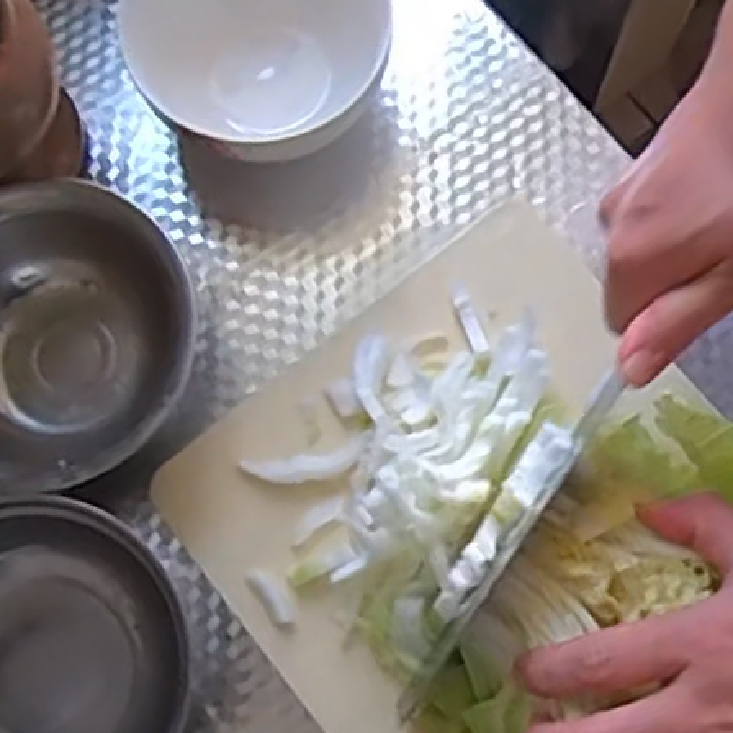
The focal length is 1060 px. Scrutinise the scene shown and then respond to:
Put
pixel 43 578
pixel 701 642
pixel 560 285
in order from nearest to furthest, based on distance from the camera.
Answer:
1. pixel 701 642
2. pixel 43 578
3. pixel 560 285

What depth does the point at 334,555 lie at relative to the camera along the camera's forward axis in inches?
19.30

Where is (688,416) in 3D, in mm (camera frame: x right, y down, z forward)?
(146, 23, 478)

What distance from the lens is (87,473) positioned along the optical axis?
0.46 meters

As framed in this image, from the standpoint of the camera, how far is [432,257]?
1.753 ft

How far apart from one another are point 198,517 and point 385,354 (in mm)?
119

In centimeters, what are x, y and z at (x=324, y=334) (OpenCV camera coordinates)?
(-2.1, -1.6, 52.6)

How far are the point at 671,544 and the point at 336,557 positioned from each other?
15.0 centimetres

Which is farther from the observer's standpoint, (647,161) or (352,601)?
(352,601)

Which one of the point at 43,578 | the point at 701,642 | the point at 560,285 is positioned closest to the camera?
the point at 701,642

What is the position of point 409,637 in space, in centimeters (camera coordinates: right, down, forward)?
(2.0, 12.2, 47.5)

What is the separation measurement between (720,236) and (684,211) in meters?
0.02

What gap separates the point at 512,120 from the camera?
21.65 inches

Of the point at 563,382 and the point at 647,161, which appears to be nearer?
the point at 647,161

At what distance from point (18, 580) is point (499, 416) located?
9.03 inches

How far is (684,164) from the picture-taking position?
387 millimetres

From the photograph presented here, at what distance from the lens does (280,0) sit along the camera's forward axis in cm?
52.0

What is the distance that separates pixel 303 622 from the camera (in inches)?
19.29

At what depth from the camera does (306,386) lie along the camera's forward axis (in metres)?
0.52

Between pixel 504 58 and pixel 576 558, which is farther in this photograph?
pixel 504 58

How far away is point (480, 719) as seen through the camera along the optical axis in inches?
17.62

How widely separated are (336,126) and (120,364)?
0.519 feet

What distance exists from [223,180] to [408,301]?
119mm
